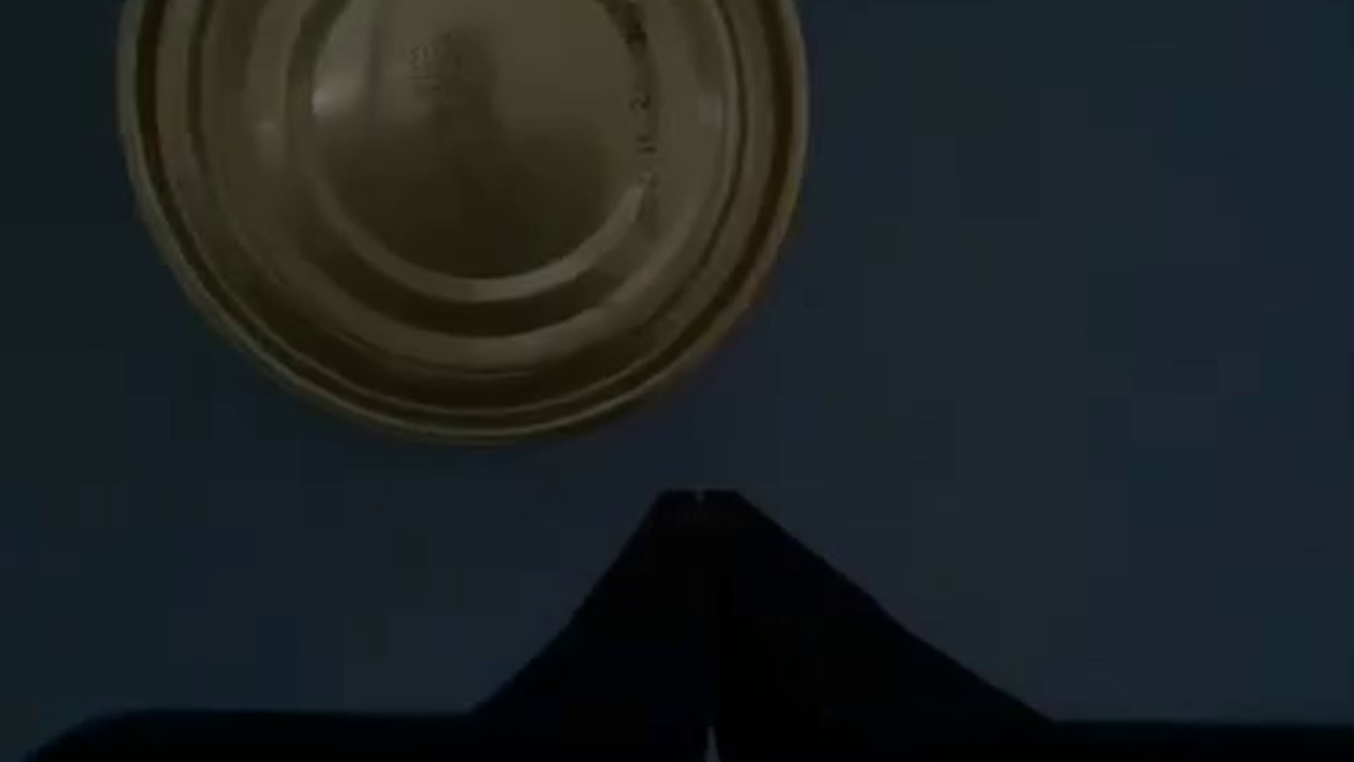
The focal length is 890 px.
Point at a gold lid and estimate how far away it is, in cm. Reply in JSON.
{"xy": [462, 146], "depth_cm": 14.1}
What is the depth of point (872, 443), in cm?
16.1
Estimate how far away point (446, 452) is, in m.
0.148
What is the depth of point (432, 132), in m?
0.140
